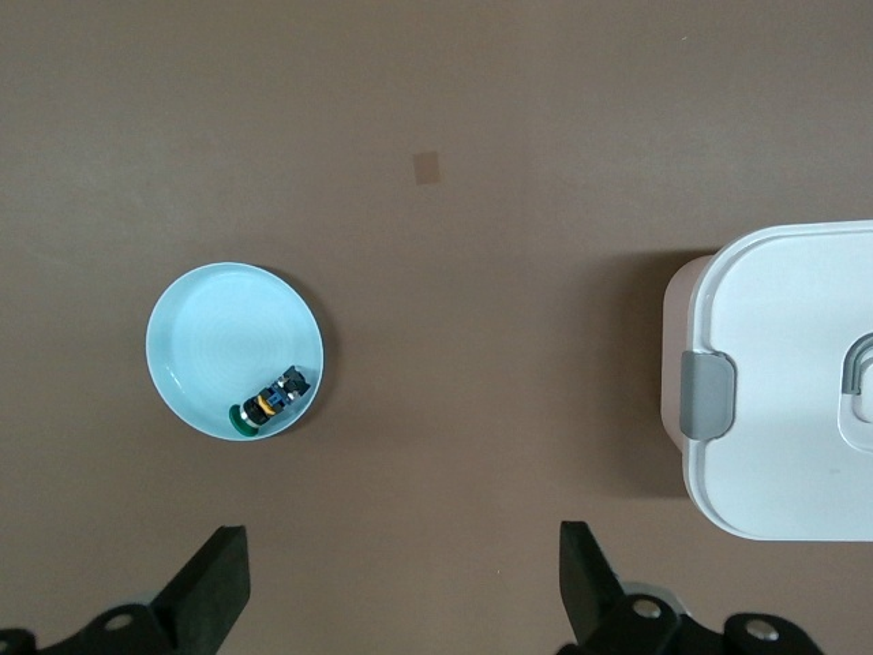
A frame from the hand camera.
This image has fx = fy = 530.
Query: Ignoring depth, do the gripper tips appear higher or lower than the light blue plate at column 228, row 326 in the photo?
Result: Lower
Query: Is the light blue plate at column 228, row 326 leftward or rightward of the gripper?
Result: Left
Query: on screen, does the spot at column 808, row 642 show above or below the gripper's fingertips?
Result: Below
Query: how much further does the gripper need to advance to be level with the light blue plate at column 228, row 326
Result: 38.5 centimetres
